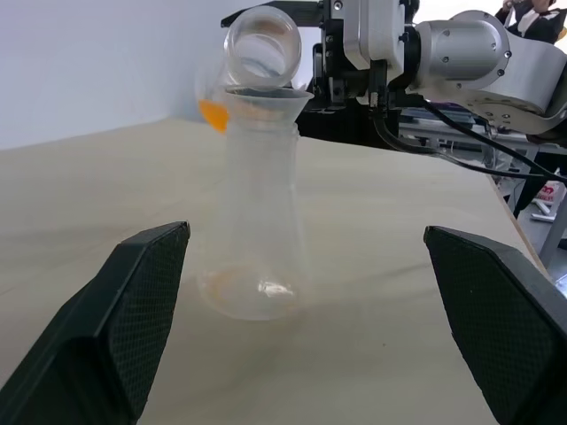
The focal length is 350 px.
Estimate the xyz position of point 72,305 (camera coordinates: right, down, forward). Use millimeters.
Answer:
(-37, 16, 60)

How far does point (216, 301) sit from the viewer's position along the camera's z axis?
10.06 inches

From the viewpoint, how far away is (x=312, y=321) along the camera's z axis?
0.25 meters

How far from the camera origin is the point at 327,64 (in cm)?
22.1

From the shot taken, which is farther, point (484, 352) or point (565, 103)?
point (565, 103)

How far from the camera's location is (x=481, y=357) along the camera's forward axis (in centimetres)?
7.4

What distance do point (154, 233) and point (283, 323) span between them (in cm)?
17.7

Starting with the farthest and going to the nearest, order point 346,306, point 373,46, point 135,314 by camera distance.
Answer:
1. point 346,306
2. point 373,46
3. point 135,314

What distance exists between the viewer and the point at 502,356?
6.8cm

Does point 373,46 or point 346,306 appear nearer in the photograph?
point 373,46

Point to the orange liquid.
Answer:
(213, 112)

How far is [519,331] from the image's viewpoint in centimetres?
6.4

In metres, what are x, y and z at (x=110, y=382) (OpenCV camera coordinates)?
(-0.030, 0.030, 0.061)

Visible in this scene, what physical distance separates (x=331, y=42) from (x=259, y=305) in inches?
7.23

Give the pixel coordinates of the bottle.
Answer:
[258,221]

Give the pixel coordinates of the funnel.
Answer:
(265,100)

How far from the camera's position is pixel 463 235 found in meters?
0.09

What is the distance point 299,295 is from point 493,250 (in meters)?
0.21

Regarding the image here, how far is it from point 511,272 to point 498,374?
0.02 meters

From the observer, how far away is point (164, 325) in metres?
0.08
